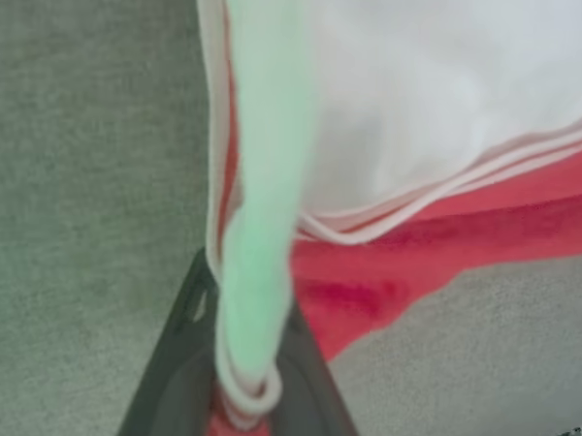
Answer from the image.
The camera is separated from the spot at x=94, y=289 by 5.1 in.
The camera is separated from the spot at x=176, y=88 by 4.5 in.
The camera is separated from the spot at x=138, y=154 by 4.7 in.
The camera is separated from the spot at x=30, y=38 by 4.0 in.
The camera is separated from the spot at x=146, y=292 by 5.3 in.
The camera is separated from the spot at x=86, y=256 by 4.9 in.
